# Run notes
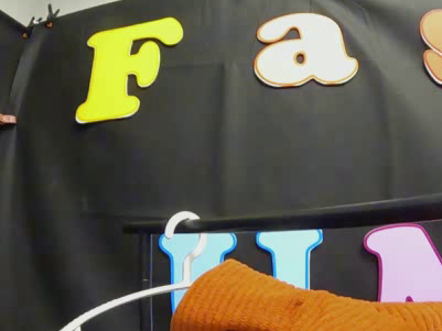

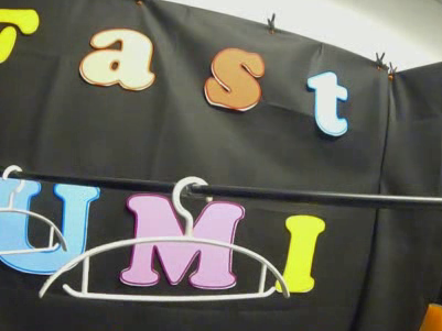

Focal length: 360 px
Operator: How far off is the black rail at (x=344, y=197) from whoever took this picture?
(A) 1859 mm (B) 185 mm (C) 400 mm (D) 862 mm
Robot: C
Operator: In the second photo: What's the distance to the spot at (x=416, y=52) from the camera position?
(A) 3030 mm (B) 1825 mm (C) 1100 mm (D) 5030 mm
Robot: B
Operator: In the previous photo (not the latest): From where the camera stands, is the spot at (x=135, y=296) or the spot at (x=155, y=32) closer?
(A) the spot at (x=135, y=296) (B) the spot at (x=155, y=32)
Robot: A
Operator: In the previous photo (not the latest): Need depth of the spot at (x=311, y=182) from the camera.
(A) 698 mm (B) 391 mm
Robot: A
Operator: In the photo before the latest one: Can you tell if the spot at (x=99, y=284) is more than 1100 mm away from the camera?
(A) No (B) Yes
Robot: A
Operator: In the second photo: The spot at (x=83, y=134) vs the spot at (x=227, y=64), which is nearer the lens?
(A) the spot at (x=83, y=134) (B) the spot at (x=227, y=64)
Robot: A
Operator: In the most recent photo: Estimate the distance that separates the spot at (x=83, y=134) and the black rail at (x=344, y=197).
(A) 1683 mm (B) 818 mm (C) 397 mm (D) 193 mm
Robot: B
